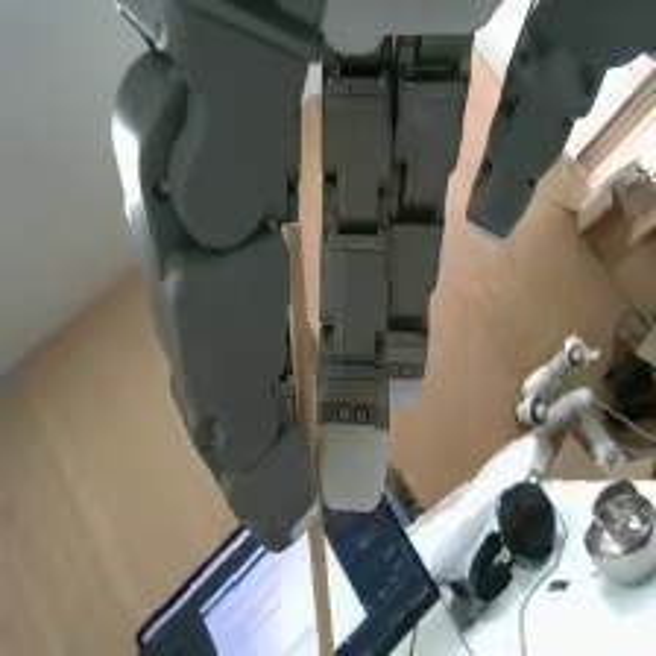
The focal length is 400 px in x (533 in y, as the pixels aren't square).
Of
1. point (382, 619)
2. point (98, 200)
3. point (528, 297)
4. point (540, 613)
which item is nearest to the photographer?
point (540, 613)

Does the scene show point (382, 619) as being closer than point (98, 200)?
Yes

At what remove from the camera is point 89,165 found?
2002 mm

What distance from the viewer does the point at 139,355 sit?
8.368ft

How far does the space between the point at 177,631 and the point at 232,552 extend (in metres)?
0.158

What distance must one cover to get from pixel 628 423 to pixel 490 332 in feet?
2.994

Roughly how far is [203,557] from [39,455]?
3.445ft

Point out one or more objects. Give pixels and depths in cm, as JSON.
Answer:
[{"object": "screen", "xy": [265, 601], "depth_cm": 80.9}, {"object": "metal bowl", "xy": [625, 531], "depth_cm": 61.2}]

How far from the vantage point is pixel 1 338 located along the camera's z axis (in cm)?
222.2

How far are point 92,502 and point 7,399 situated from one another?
0.699 meters

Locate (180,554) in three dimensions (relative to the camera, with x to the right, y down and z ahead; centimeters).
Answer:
(-86.5, 98.0, 226.8)

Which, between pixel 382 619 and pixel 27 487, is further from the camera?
pixel 27 487

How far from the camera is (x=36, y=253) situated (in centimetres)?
209.1

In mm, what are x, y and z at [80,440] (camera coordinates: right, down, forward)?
(-1489, 511, 2356)

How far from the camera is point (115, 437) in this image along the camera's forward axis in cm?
239.6

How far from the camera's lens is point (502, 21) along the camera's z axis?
3.099m

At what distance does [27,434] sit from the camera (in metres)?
2.316

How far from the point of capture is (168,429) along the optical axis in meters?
2.459
